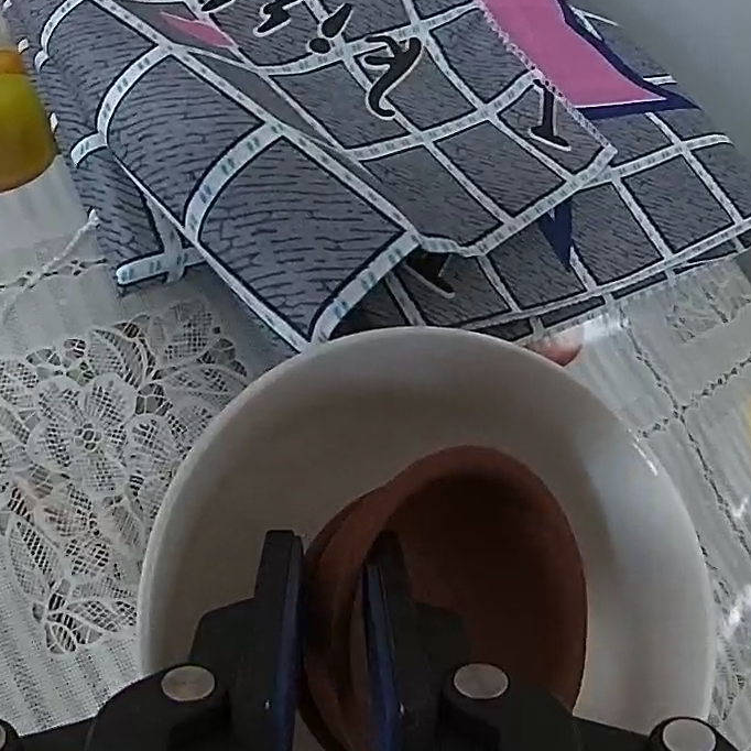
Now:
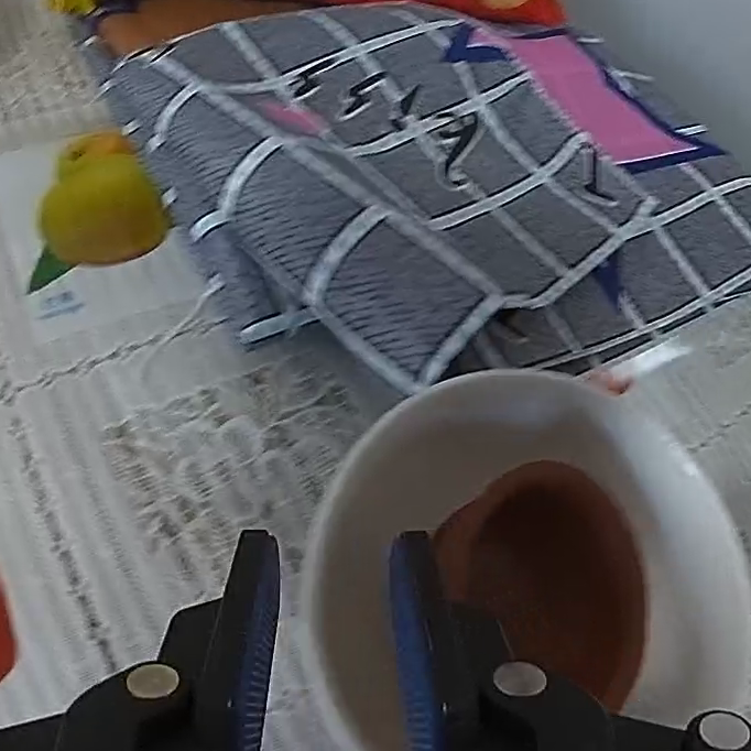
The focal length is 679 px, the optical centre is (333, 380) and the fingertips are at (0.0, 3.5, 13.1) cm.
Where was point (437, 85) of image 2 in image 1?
[372, 6]
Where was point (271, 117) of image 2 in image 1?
[171, 28]
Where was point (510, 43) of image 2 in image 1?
out of view
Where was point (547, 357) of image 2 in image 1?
[480, 316]
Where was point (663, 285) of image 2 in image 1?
[620, 243]
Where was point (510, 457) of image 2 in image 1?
[432, 432]
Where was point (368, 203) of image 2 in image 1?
[264, 120]
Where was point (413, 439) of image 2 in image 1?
[304, 406]
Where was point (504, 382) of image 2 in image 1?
[424, 342]
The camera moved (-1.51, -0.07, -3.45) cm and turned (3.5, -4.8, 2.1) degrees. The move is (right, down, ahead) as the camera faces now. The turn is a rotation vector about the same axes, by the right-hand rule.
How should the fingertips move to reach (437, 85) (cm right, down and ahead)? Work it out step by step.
Same point in image 1: (372, 6)
Lens distortion: too large to triangulate
Depth ~ 26.0 cm
Right of the camera ~ 4.3 cm
Down from the camera ~ -12.2 cm
Offset = (right, down, depth) - fingertips = (4.3, -12.2, 26.0) - (0.0, 3.5, 13.1) = (4.3, -15.7, 12.9) cm
Between the fingers? no
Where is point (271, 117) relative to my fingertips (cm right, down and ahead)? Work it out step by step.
Same point in image 1: (171, 28)
Lens distortion: too large to triangulate
Depth ~ 21.9 cm
Right of the camera ~ -2.1 cm
Down from the camera ~ -9.0 cm
Offset = (right, down, depth) - fingertips = (-2.1, -9.0, 21.9) - (0.0, 3.5, 13.1) = (-2.1, -12.5, 8.8) cm
Between the fingers? no
